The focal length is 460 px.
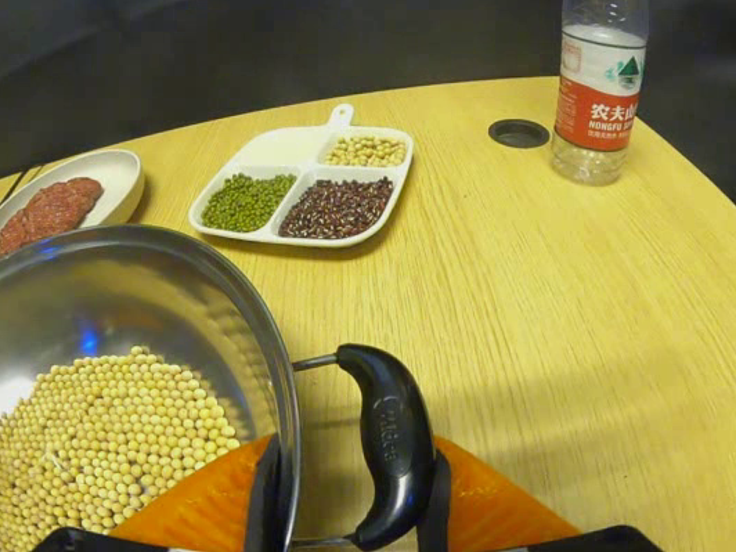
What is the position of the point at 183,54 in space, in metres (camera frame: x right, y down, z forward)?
(-0.228, -0.311, 0.455)

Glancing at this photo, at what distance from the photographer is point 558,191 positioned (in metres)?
0.318

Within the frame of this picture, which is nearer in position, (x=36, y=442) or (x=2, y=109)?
(x=36, y=442)

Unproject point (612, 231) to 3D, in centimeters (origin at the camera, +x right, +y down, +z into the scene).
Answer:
(17.2, -3.3, 27.8)

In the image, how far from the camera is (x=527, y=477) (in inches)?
6.78

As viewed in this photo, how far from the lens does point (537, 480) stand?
6.71 inches

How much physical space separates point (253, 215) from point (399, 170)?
11.8 centimetres

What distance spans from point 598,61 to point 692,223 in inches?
5.96

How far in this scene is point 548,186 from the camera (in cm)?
32.6

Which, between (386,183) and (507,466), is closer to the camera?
(507,466)

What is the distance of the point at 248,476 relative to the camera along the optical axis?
114 millimetres

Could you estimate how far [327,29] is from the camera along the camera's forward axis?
17.69 inches

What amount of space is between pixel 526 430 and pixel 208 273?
16.9 centimetres

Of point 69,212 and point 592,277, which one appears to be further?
point 69,212

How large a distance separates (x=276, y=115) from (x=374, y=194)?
9.85 inches

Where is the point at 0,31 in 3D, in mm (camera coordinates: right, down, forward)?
(-506, -378, 362)

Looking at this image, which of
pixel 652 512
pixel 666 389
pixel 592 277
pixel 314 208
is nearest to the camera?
pixel 652 512

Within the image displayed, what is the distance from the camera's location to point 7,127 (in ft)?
1.612

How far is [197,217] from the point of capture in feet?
1.085

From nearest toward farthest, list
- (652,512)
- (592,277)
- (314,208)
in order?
(652,512)
(592,277)
(314,208)

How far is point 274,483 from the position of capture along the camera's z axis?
0.371 ft

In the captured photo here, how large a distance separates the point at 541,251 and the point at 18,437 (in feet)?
1.175

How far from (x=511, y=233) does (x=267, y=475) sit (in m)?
0.239
